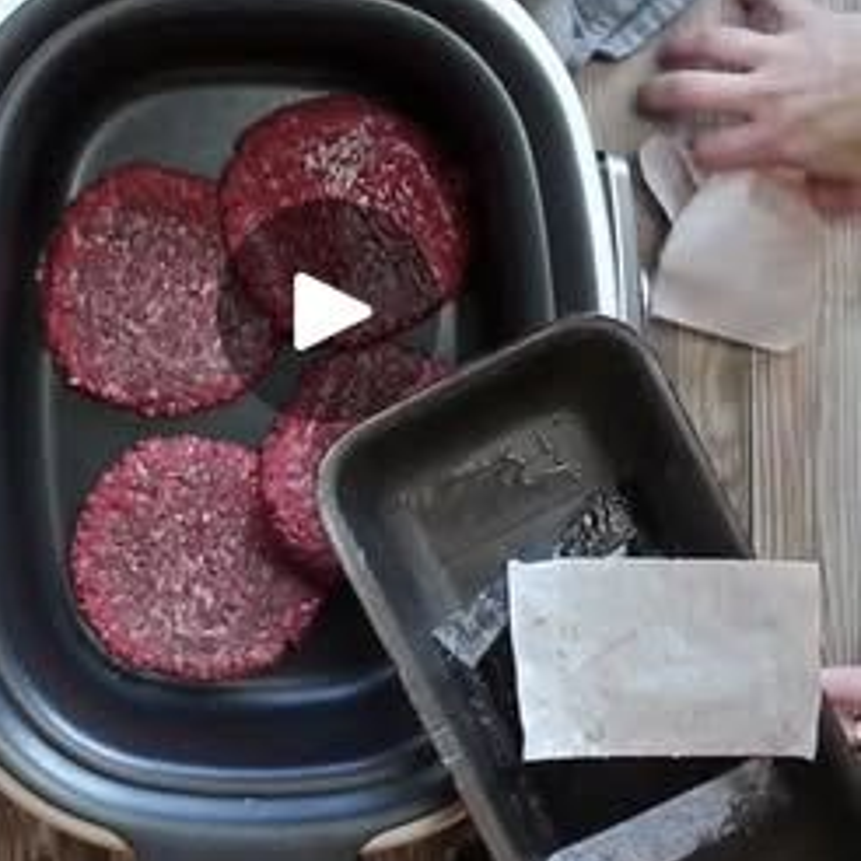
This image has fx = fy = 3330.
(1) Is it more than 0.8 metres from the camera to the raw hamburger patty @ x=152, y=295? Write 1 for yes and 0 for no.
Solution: 1
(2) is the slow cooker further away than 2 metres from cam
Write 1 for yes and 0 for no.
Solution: 0
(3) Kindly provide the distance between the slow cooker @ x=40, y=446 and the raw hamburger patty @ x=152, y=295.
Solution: Best guess: 0.08 metres.
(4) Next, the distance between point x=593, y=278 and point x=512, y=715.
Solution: My estimate is 0.17 metres.
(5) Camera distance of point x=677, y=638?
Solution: About 1.28 metres.
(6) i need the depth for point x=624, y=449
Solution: 1.33 metres from the camera.
